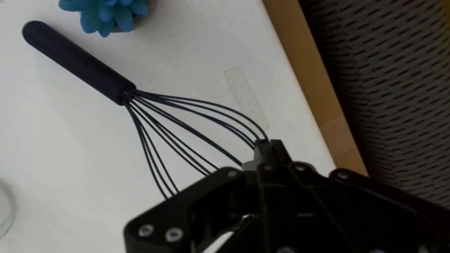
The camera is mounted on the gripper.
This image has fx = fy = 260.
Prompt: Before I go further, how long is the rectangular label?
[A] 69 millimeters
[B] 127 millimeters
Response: [A] 69 millimeters

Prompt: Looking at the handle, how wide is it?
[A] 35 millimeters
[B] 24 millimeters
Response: [B] 24 millimeters

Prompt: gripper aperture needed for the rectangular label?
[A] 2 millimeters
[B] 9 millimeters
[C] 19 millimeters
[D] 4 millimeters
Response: [C] 19 millimeters

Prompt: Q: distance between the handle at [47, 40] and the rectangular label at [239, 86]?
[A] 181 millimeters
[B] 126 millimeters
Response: [A] 181 millimeters

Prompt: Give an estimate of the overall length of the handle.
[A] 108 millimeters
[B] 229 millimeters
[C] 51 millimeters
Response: [A] 108 millimeters

